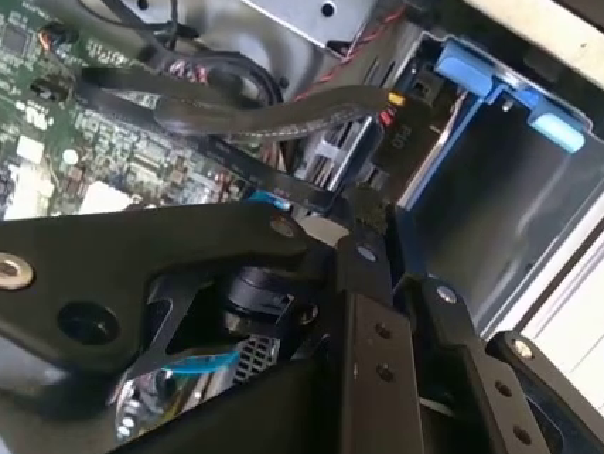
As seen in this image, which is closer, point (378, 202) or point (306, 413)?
point (306, 413)

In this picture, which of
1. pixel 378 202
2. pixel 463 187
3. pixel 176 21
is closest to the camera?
pixel 378 202

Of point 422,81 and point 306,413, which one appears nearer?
point 306,413

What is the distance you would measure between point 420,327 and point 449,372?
13 mm

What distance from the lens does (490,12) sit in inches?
5.40

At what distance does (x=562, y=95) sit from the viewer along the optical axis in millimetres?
158

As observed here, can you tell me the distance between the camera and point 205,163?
0.318 metres

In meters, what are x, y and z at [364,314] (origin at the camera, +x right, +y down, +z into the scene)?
(0.011, 0.015, 0.096)

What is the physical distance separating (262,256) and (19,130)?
269mm

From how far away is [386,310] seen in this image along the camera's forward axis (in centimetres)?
10.0

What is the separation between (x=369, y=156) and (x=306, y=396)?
102 mm

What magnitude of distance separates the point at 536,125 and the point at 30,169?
0.921 feet

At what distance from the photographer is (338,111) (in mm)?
149

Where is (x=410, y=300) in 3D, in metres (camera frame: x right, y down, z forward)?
(0.024, 0.016, 0.119)

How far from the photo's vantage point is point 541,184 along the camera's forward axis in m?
0.201

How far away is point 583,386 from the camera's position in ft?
1.236

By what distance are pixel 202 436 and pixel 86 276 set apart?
0.028 metres

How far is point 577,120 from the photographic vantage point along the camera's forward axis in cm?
16.0

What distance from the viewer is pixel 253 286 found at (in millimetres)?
108

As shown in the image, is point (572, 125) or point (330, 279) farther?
point (572, 125)

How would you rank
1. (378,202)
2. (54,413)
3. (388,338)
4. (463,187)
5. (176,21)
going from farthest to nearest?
(176,21) > (463,187) > (378,202) > (388,338) > (54,413)

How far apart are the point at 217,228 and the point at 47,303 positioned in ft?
0.120

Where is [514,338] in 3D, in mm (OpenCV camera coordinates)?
(45, 24, 115)
